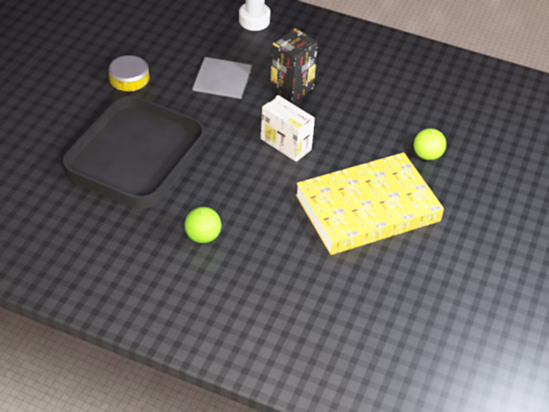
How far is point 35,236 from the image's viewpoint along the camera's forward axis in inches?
69.84

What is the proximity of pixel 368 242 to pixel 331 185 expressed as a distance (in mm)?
136

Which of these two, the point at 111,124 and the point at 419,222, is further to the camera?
the point at 111,124

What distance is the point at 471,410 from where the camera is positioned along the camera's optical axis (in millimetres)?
1568

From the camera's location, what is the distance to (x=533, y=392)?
62.82 inches

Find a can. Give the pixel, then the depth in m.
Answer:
(128,73), 2.038 m

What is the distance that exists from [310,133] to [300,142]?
0.105 feet

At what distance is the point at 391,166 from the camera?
6.193 feet

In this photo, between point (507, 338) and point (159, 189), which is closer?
point (507, 338)

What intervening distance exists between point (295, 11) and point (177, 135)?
1.646ft

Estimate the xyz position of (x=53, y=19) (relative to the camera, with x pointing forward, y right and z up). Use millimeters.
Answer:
(2206, -511, 432)

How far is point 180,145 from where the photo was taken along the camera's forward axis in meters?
1.945

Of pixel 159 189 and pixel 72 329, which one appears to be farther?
pixel 159 189

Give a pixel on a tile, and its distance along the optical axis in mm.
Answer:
[222, 77], 2085 mm

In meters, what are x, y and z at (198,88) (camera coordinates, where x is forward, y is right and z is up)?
(2.057, -0.164, 0.253)

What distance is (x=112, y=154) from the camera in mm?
1921

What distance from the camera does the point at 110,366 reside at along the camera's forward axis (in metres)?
2.642

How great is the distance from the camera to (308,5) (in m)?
2.283

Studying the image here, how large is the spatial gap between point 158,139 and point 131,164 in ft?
0.285
